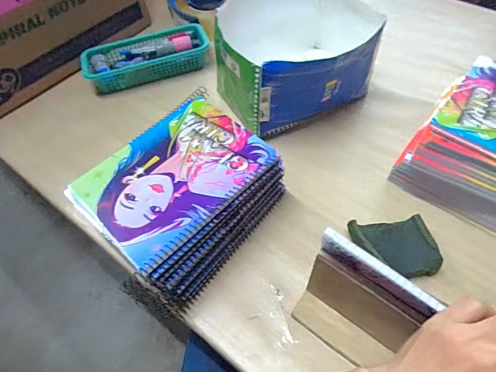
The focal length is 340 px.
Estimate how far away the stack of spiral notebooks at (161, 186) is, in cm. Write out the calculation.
Endpoints: (136, 277), (269, 145)
Actual size ≈ 23.6 cm
Size in pixels = √((269 - 136)² + (277 - 145)²) = 187 px
Distance = focal length · actual size / size in pixels = 340 · 23.6 / 187 = 42.9 cm
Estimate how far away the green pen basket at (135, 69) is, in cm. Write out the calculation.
Endpoints: (82, 74), (209, 43)
Actual size ≈ 24.4 cm
Size in pixels = √((209 - 82)² + (74 - 43)²) = 131 px
Distance = focal length · actual size / size in pixels = 340 · 24.4 / 131 = 63.3 cm
